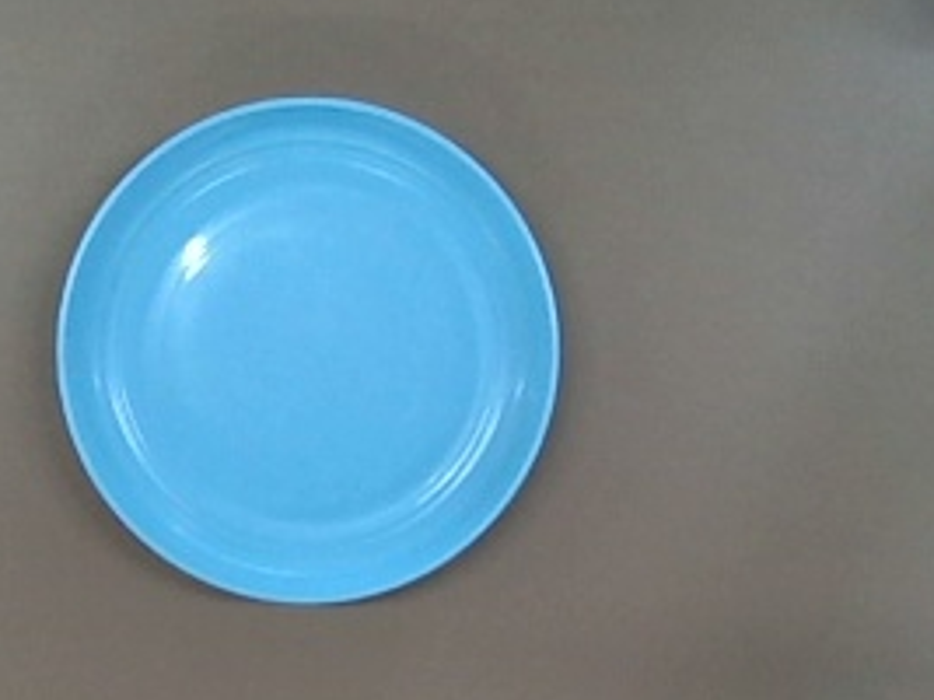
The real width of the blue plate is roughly 20.0 cm.
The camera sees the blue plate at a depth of 55.3 cm.
